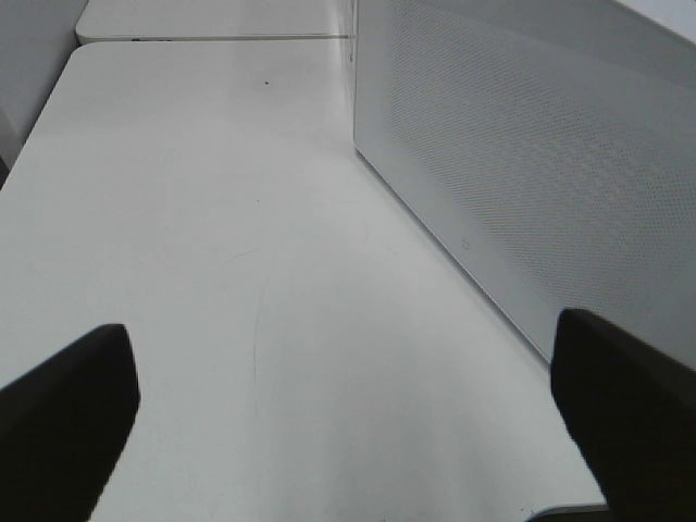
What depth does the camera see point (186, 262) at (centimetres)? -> 45.2
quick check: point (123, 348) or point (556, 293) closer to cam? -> point (123, 348)
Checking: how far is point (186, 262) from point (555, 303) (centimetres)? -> 28.9
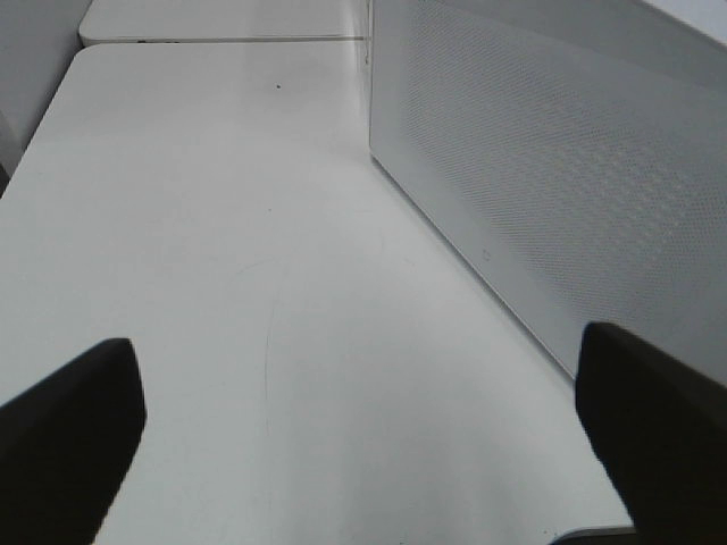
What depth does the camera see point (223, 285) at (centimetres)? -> 44.4
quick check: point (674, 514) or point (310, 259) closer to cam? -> point (674, 514)
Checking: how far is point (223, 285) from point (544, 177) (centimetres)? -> 25.4
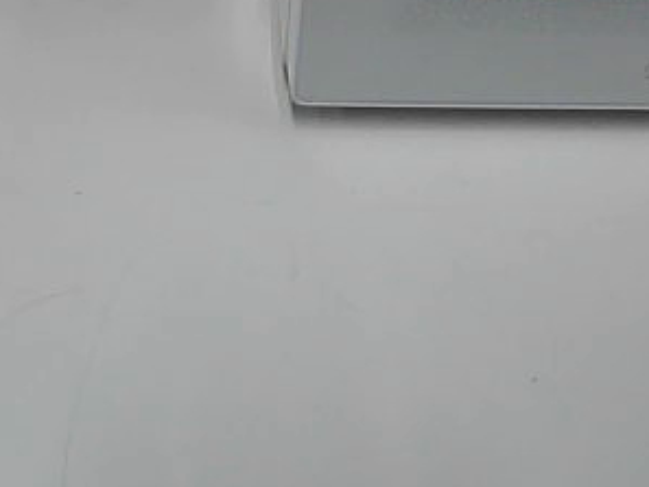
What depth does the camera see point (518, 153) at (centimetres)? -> 53.1
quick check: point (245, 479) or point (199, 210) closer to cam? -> point (245, 479)
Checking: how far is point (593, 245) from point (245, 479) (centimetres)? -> 19.8
